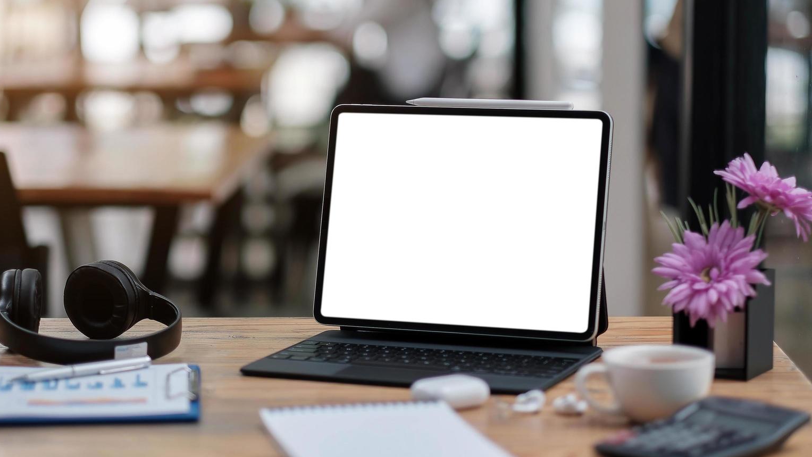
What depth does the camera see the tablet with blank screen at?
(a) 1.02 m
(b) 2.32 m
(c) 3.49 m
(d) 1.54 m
d
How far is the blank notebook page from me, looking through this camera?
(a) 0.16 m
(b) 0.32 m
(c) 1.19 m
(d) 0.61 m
c
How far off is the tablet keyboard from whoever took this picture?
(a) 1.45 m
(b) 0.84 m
a
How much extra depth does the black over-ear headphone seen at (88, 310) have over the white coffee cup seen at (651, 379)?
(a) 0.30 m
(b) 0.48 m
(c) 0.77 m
a
